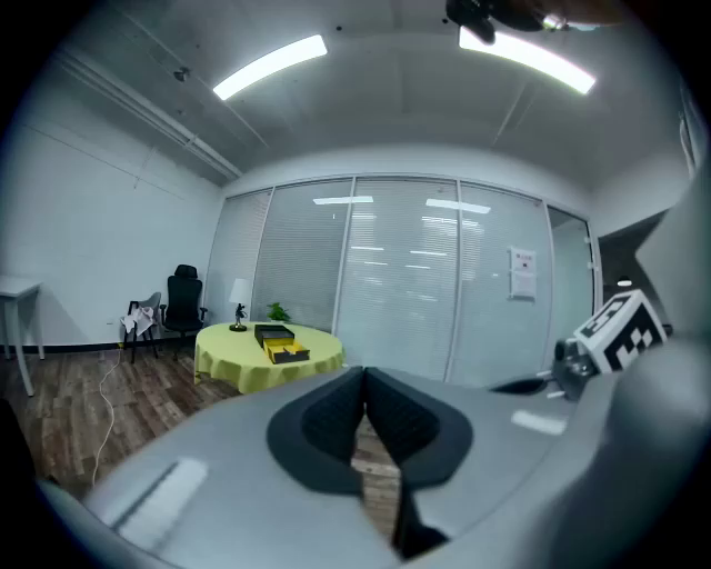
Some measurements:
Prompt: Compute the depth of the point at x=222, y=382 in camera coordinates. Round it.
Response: 131 cm or so.

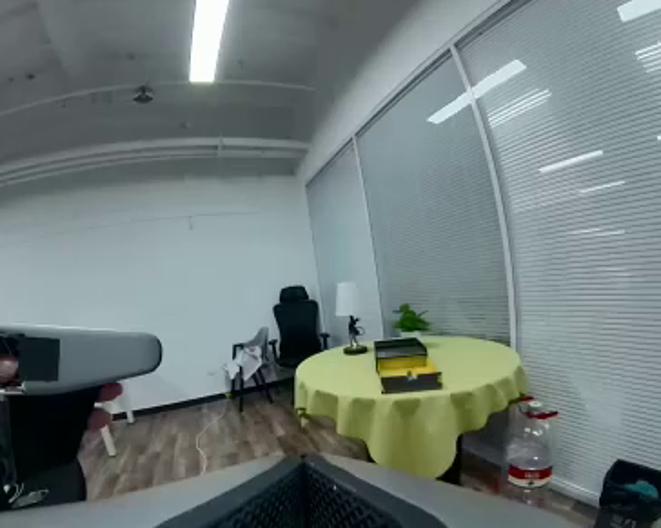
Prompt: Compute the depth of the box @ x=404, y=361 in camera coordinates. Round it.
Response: 101 cm or so.

